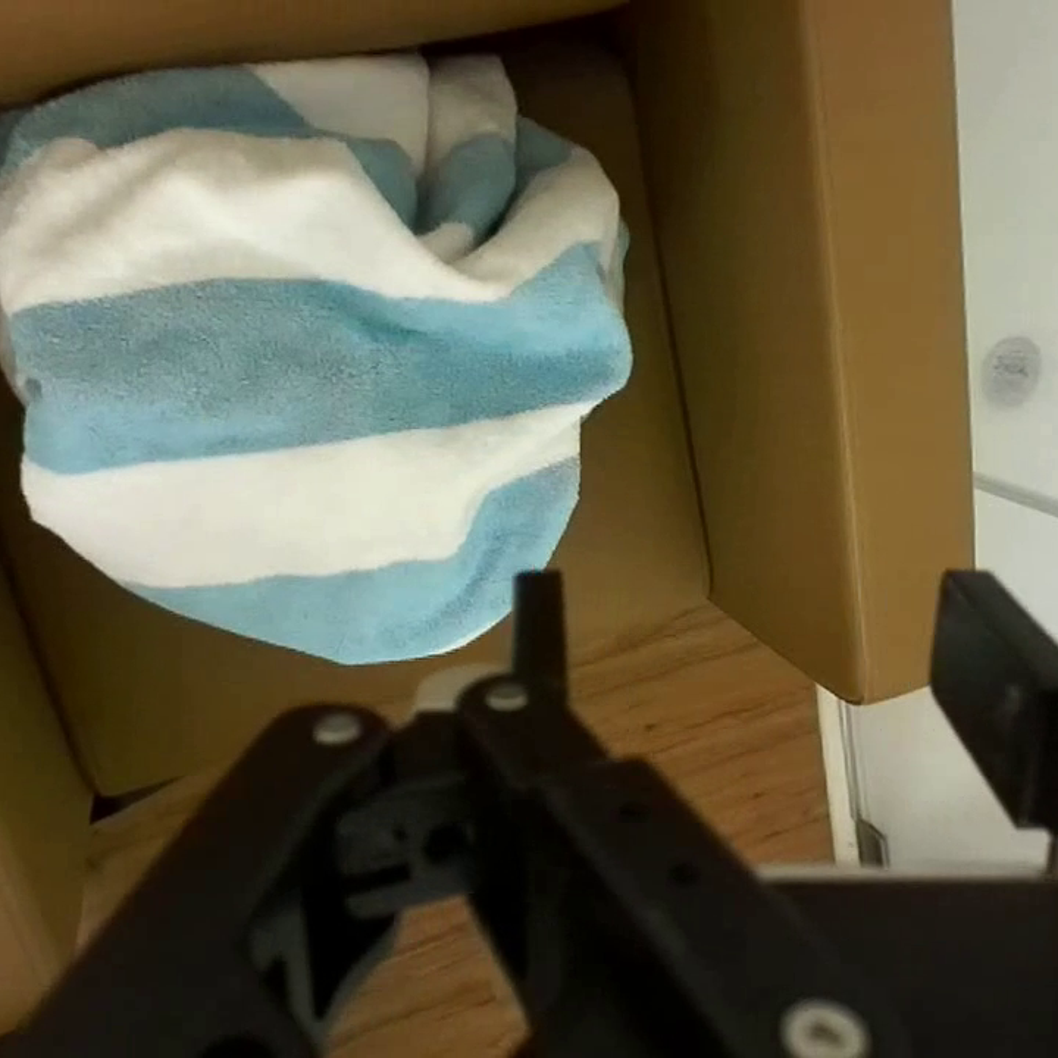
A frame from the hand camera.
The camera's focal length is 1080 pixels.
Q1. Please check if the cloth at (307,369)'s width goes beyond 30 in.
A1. nope

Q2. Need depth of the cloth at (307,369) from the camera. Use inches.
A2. Somewhere near 22.2 in.

